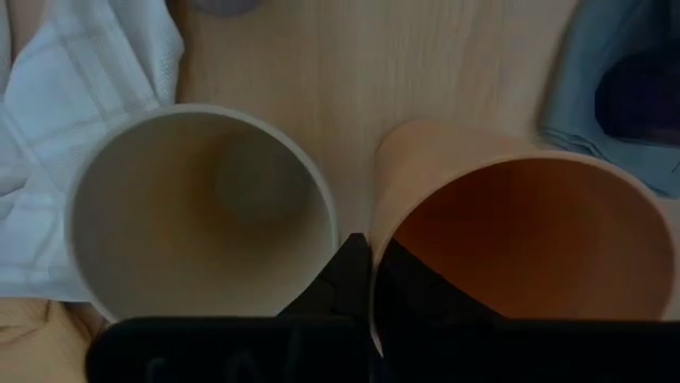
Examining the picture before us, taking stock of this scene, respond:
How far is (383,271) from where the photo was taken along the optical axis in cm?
8.4

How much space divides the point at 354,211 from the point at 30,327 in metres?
0.240

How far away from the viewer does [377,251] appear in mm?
88

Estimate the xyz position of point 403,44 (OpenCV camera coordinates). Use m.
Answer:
(0.034, -0.085, 0.193)

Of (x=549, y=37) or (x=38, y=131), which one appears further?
(x=549, y=37)

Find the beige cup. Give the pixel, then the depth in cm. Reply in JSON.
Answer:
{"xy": [202, 207], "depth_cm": 18.5}

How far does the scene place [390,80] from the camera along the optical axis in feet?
0.647

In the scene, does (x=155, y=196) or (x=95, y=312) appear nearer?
(x=155, y=196)

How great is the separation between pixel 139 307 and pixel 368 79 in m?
0.156

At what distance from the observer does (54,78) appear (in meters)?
0.159

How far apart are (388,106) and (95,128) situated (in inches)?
5.99

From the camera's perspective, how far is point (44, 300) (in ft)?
0.769

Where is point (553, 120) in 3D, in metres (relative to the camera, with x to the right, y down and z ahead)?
(0.151, -0.053, 0.245)

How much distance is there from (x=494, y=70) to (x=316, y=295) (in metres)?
0.186

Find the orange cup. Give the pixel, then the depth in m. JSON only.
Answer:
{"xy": [520, 234], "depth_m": 0.141}

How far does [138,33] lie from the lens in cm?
16.4

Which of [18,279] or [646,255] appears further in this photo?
[18,279]

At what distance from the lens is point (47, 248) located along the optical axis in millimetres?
189

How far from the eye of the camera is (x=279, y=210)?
0.213 meters
